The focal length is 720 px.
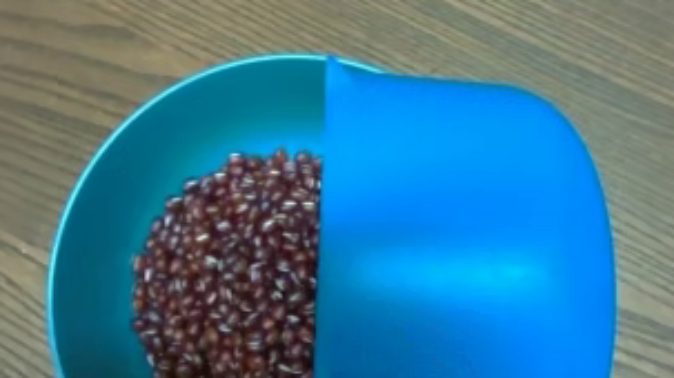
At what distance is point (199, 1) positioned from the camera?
0.379m

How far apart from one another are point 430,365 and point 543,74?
0.297 meters

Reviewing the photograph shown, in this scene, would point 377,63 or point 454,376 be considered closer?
point 454,376

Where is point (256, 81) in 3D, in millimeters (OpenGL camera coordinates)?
(-30, 40, -271)

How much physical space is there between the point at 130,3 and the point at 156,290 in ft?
0.552

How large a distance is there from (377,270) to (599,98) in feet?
0.984

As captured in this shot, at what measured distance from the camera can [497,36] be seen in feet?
1.237

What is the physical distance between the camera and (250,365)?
28.0 centimetres

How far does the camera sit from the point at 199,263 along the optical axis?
0.939 ft

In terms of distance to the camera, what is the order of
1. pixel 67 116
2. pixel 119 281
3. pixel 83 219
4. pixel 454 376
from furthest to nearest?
pixel 67 116
pixel 119 281
pixel 83 219
pixel 454 376

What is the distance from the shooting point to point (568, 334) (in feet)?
0.347

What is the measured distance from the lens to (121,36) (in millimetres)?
373

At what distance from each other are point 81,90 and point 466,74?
7.69 inches

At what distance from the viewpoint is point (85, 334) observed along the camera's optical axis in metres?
0.255

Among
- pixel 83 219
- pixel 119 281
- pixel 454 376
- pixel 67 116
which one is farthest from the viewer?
pixel 67 116

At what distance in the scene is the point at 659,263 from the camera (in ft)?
1.151

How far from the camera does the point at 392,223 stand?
0.107 m

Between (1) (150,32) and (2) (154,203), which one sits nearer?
(2) (154,203)

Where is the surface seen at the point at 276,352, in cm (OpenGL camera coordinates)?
(-2.3, -6.4, -28.1)

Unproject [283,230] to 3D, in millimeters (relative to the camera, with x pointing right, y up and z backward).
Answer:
(-22, -17, -292)

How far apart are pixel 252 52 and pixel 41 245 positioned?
14.1cm

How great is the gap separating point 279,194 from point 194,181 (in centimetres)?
3.6

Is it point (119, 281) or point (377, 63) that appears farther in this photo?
point (377, 63)
